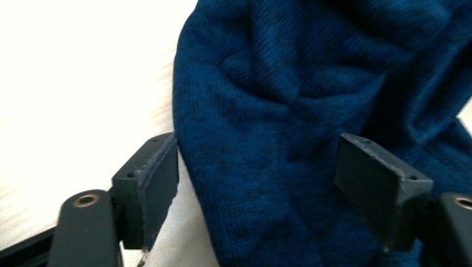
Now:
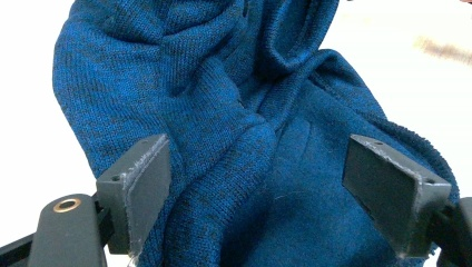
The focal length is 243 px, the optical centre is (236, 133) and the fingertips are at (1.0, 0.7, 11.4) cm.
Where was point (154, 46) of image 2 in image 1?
[285, 105]
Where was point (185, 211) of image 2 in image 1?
out of view
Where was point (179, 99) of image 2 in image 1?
[298, 165]
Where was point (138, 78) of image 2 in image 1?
[264, 140]
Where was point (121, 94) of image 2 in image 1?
[246, 156]
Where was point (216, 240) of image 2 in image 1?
out of view
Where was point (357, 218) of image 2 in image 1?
out of view
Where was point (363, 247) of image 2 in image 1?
out of view
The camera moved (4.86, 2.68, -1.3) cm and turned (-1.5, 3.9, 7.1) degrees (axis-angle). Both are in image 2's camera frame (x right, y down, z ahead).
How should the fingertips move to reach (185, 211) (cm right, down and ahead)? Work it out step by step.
In image 1: out of view, so can't triangulate
Depth ≈ 9.1 cm
Right of the camera = (x − centre x) × depth / focal length = (185 − 236) × 9.1 / 243 = -1.9 cm
Down from the camera = (y − centre y) × depth / focal length = (211 − 133) × 9.1 / 243 = 2.9 cm
Offset = (right, down, depth) − fingertips = (-1.9, 2.9, 9.1) − (1.0, 0.7, 11.4) = (-2.9, 2.2, -2.3) cm
Between the fingers? maybe
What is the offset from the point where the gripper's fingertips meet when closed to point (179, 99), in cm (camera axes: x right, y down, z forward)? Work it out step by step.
In image 1: (298, 165)
Lens distortion: small
Without the rotation = (298, 165) rotated by (1.5, -3.9, -7.1) degrees = (284, 151)
Parallax in x = 284 − 179 = 105 px
Pixels from centre = 284 − 236 = 48 px
Depth = (focal length × move right − pixels from centre × move ahead) / parallax = (243 × 4.86 − 48 × (-1.3)) / 105 = (1180.98 − (-62.4)) / 105 = 1243.38 / 105 = 11.8 cm
Right of the camera = (x − centre x) × depth / focal length = (179 − 236) × 11.8 / 243 = -2.8 cm
Down from the camera = (y − centre y) × depth / focal length = (99 − 133) × 11.8 / 243 = -1.7 cm
Offset = (right, down, depth) − fingertips = (-2.8, -1.7, 11.8) − (1.0, 0.7, 11.4) = (-3.8, -2.4, 0.4) cm
Between the fingers? no
